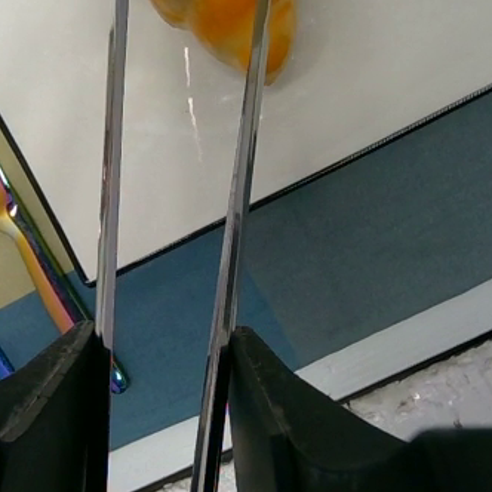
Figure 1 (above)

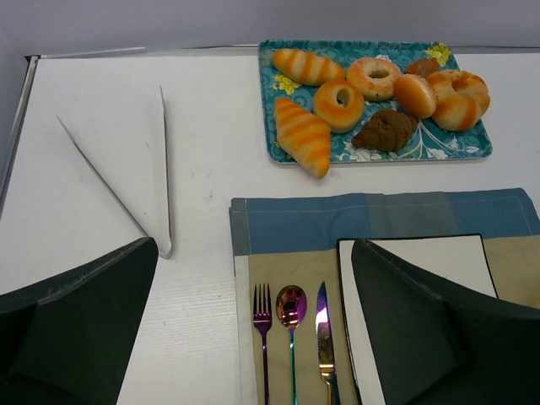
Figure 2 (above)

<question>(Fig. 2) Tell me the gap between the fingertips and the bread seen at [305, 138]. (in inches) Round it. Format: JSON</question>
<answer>{"result_in": 14}</answer>
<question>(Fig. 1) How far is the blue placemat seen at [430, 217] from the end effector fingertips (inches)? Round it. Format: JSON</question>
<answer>{"result_in": 6}</answer>
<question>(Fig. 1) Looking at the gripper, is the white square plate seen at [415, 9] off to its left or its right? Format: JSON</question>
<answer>{"result": "right"}</answer>
